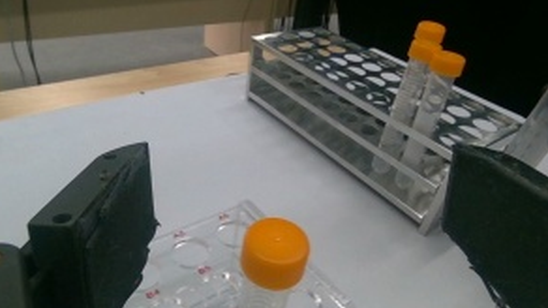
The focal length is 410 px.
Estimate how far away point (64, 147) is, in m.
0.352
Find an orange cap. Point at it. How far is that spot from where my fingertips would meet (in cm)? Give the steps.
Where the fingertips would meet: at (293, 168), depth: about 11.2 cm
Orange cap: at (274, 252), depth: about 12.1 cm
Forward = object depth - fingertip depth = 12.1 - 11.2 = 0.9 cm
Right of the fingertips: about -0.4 cm
Down from the fingertips: about 2.5 cm
Total distance = sqrt(forward^2 + right^2 + down^2) = sqrt(0.9^2 + (-0.4)^2 + 2.5^2) = 2.7 cm
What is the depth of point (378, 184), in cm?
33.6
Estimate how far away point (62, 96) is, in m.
0.459
